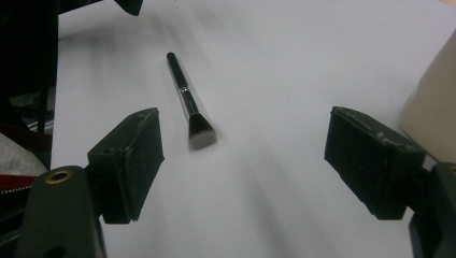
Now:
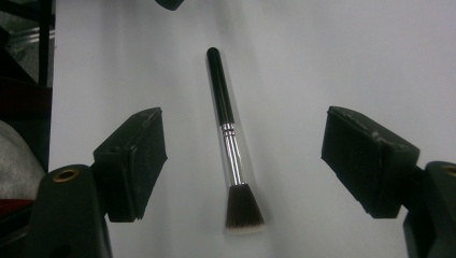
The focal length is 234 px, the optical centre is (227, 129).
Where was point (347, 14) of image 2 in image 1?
[258, 24]
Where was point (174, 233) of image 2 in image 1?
hidden
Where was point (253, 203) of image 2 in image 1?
[206, 122]
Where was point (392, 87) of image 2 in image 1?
[293, 52]
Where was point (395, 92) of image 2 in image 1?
[296, 54]
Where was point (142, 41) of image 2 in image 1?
[121, 63]
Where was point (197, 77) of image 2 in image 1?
[162, 74]
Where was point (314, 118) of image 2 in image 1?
[245, 77]
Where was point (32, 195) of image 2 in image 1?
[38, 175]
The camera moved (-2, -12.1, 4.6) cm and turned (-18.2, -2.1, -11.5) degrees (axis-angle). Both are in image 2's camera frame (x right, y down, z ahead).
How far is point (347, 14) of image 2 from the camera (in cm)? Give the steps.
Match in image 1: (258, 24)
Lens distortion: small
Corrected for the turn = (258, 24) rotated by (18.2, 2.1, 11.5) degrees = (309, -73)
Shift in y = -73 − 14 = -87 px
Pixels from centre = -73 − 129 = -202 px
Depth = (focal length × move down − pixels from centre × move ahead) / shift = (234 × (-12.1) − (-202) × 4.6) / (-87) = (-2831.4 − (-929.2)) / (-87) = -1902.2 / (-87) = 21.9 cm
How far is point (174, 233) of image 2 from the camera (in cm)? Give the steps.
Match in image 1: hidden, so can't triangulate
Depth ≈ 15.9 cm
